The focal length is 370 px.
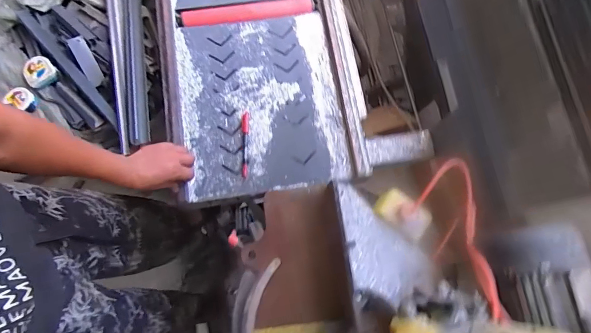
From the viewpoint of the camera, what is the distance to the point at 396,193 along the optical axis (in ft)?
2.42

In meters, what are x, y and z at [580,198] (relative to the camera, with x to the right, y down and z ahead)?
(0.220, 0.024, 0.284)

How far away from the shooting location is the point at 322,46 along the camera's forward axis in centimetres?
82.0

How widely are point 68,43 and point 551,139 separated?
96.1 cm

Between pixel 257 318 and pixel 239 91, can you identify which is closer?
pixel 257 318

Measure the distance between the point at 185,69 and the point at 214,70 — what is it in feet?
0.20

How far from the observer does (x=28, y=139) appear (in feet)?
1.40

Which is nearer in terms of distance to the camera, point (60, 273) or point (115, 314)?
point (60, 273)

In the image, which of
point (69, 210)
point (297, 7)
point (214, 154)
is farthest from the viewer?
point (297, 7)

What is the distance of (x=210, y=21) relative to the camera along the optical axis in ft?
2.81

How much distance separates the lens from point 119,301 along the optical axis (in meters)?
0.70

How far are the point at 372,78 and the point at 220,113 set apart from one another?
35.92 inches

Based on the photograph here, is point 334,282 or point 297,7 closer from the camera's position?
point 334,282

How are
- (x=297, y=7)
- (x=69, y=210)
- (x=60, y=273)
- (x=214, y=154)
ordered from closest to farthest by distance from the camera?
(x=60, y=273), (x=69, y=210), (x=214, y=154), (x=297, y=7)

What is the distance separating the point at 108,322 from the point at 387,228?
529 millimetres

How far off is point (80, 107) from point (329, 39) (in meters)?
0.60

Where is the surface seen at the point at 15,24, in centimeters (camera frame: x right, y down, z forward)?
(-68.8, -34.7, 90.5)

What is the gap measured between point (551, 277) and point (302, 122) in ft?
1.67

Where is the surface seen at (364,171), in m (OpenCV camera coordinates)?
(0.145, 0.011, 0.771)

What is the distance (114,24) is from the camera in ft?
3.03

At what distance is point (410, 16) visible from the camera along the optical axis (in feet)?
4.92

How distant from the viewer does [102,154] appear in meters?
0.54

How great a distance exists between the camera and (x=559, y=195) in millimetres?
290
